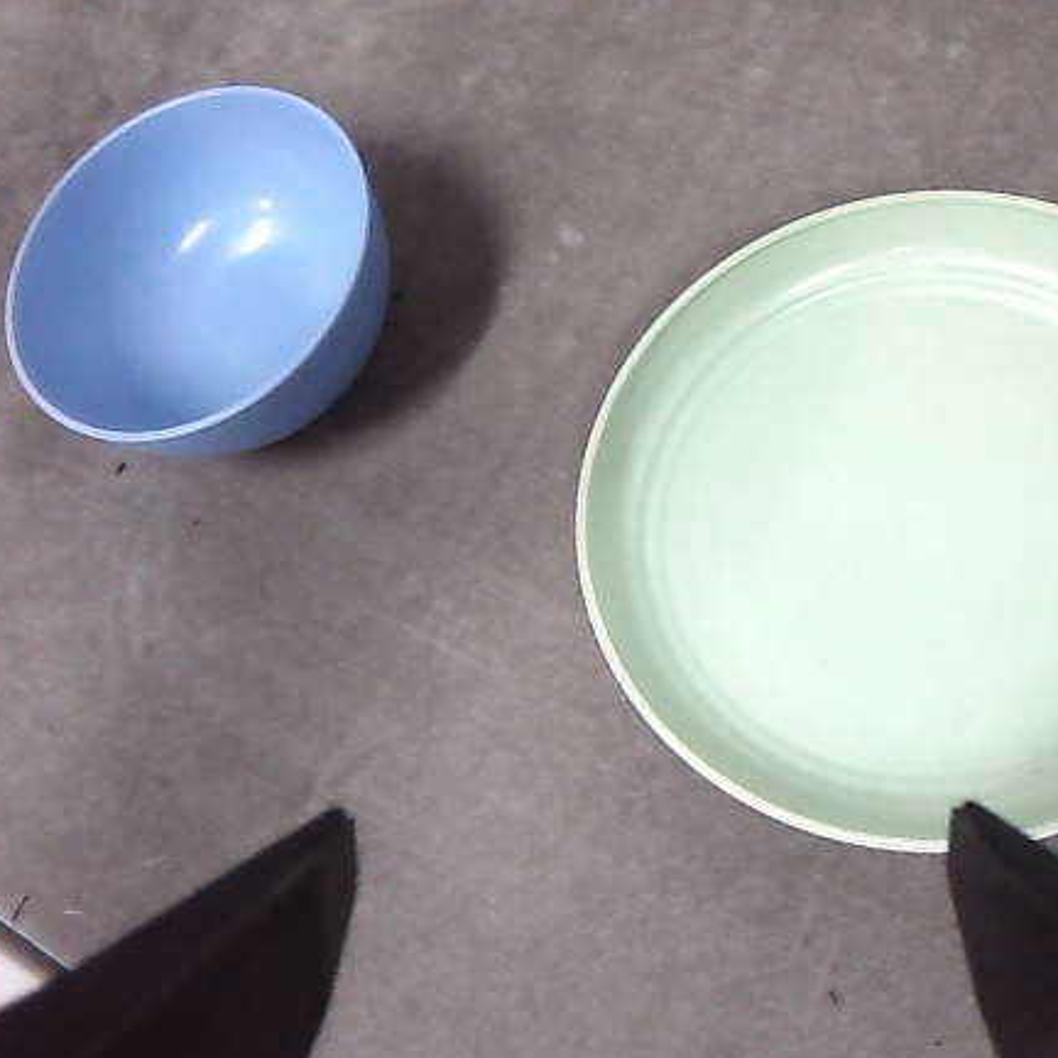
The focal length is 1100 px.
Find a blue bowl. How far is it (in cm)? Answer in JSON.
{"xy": [199, 287], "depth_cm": 42.1}
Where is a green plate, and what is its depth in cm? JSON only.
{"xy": [944, 488], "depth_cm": 33.6}
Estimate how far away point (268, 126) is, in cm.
39.0
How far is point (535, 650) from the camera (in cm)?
35.6
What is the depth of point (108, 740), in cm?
37.9
